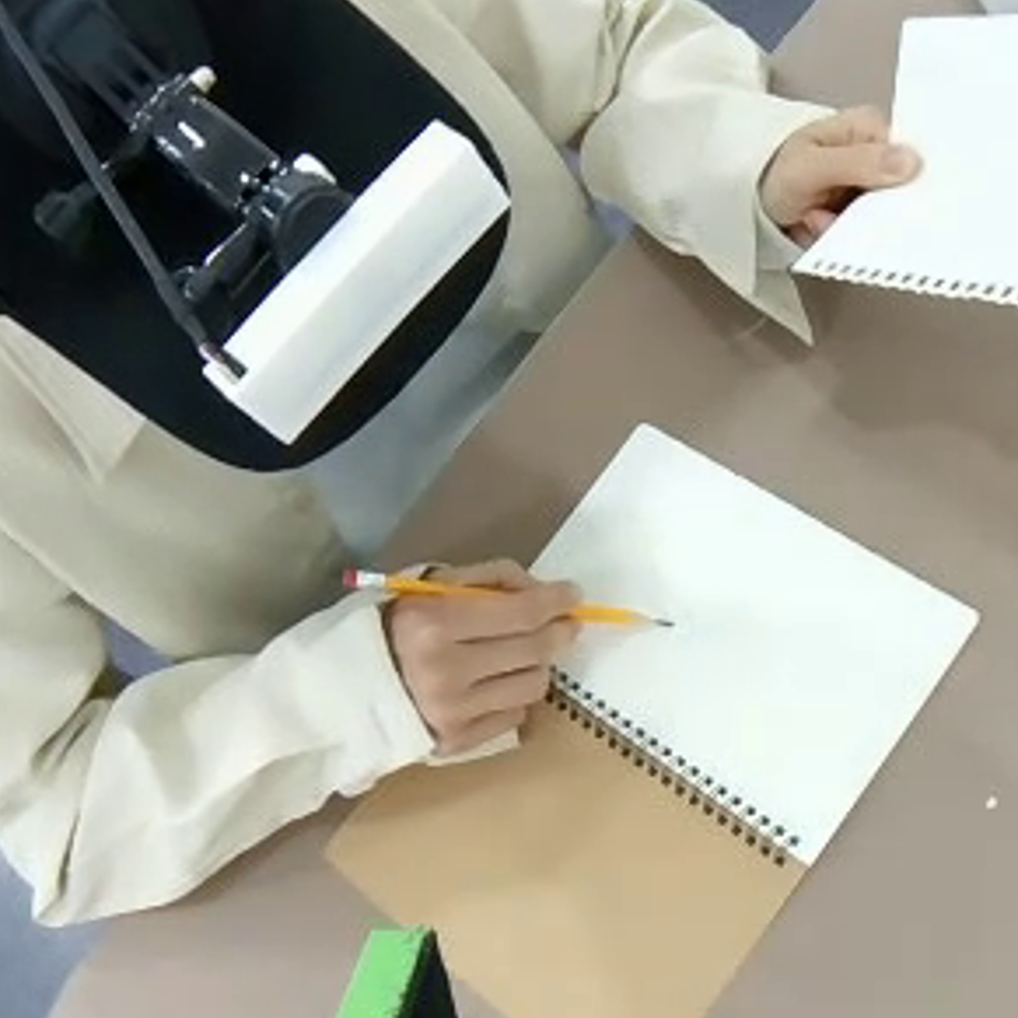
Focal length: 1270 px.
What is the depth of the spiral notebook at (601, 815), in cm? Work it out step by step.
Physical span ~ 27.4 cm
Opposite edges: (476, 987), (816, 521)
Span in pixels = sqrt((816 - 476)**2 + (987 - 521)**2) = 577 px
Distance = focal length * physical span / span in pixels = 1270 * 27.4 / 577 = 60.3 cm
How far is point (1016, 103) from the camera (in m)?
0.488
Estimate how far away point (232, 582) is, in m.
0.643
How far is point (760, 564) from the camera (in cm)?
60.9
